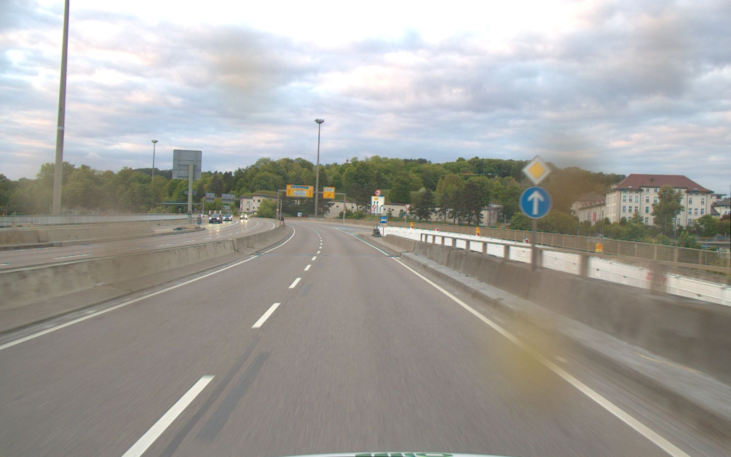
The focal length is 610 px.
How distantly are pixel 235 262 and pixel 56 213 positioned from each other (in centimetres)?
4965

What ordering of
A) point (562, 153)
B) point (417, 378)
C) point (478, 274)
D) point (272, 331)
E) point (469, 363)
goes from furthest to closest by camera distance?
1. point (478, 274)
2. point (562, 153)
3. point (272, 331)
4. point (469, 363)
5. point (417, 378)

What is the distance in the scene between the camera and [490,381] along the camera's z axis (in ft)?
20.5

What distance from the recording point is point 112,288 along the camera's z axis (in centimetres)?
1322

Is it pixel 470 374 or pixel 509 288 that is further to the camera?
pixel 509 288

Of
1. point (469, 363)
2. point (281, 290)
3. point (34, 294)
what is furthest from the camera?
point (281, 290)

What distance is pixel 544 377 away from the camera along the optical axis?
6469 mm

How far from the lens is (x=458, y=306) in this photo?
39.5ft

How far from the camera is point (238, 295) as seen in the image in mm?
13538

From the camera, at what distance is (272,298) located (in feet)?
43.0

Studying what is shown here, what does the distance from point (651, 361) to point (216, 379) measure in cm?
448

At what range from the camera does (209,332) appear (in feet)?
29.2

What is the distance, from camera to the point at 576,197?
1167 cm

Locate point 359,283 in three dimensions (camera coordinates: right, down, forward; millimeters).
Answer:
(-310, 1518, 16615)

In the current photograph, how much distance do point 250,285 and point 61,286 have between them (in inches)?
195

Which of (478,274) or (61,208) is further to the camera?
(61,208)

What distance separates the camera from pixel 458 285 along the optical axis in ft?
52.1

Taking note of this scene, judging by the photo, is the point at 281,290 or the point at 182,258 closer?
the point at 281,290

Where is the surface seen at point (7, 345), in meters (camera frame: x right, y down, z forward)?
(-4.57, 1.45, 7.73)

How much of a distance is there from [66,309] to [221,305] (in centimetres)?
269

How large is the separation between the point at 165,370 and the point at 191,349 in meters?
1.13

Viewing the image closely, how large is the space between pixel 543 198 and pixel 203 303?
6.92m

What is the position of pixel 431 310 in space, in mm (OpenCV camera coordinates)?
(1101, 1512, 11318)
